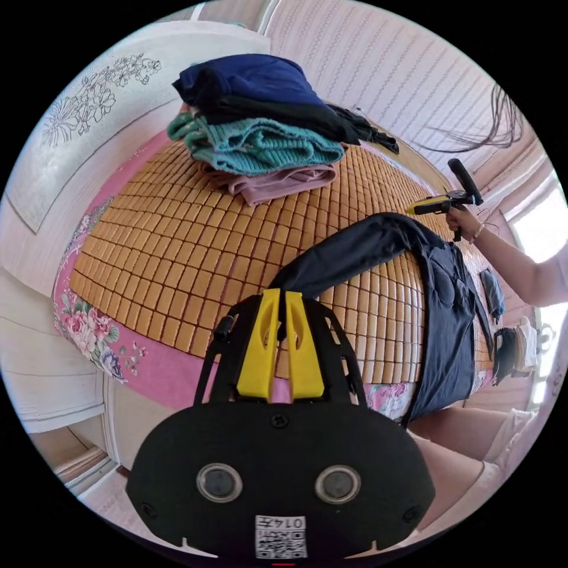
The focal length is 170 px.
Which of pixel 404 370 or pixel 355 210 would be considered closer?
pixel 404 370

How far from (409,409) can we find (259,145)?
29.67 inches

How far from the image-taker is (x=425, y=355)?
0.374 m

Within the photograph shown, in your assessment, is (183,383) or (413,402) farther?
(413,402)

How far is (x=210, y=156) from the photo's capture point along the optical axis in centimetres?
23.5

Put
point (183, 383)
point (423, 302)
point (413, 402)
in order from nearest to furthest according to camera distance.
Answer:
point (183, 383) → point (413, 402) → point (423, 302)

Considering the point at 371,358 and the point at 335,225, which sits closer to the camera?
the point at 371,358

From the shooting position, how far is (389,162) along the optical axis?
75.2 centimetres

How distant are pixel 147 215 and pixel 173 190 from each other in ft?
0.340

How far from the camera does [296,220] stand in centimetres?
40.8

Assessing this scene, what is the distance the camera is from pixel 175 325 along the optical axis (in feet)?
0.912

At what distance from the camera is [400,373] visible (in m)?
0.344

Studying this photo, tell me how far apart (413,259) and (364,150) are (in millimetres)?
725

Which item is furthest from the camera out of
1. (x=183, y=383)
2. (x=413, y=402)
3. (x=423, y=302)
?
(x=423, y=302)

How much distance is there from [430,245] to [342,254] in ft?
1.525

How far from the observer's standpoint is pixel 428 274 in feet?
1.481

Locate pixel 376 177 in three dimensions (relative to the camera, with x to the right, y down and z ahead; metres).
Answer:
(0.415, -0.514, 0.601)

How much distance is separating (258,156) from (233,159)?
2.44 inches

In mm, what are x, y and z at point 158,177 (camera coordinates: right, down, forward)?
(-405, -353, 361)

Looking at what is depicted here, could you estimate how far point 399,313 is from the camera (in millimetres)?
395

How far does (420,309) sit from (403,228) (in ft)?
0.894

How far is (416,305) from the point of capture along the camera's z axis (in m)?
0.421

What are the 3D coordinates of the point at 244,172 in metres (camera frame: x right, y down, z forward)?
(-0.088, -0.244, 0.293)
